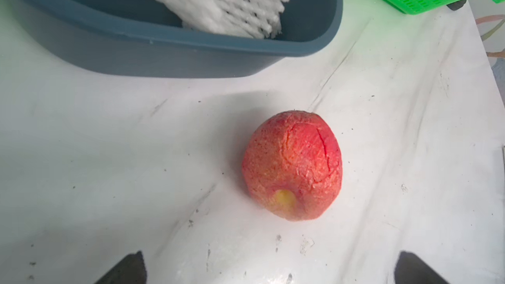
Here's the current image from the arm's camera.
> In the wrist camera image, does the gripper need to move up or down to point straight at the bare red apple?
up
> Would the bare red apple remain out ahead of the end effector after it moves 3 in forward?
no
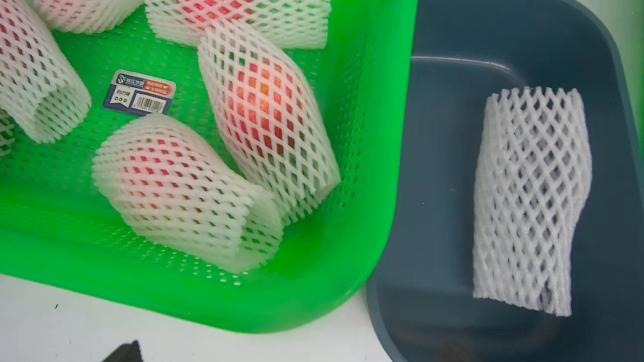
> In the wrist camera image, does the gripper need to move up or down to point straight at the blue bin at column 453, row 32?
up
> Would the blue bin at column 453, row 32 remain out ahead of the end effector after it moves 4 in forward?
yes
